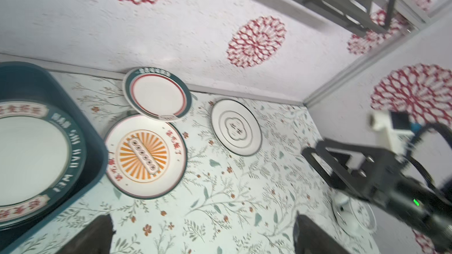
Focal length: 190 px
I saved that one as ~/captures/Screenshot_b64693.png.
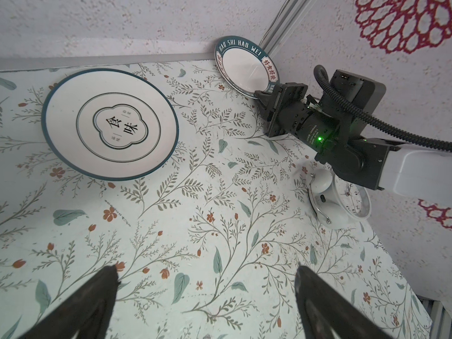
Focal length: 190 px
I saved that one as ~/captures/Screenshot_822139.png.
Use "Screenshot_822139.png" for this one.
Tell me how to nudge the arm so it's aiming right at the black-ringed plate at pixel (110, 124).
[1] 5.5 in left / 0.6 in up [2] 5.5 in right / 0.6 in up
[1] 5.5 in left / 0.6 in up
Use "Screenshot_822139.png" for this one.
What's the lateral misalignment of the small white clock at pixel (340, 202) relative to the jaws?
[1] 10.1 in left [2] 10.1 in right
[2] 10.1 in right
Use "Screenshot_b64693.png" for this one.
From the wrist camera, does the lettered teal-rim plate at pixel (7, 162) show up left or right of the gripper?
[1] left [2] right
[1] left
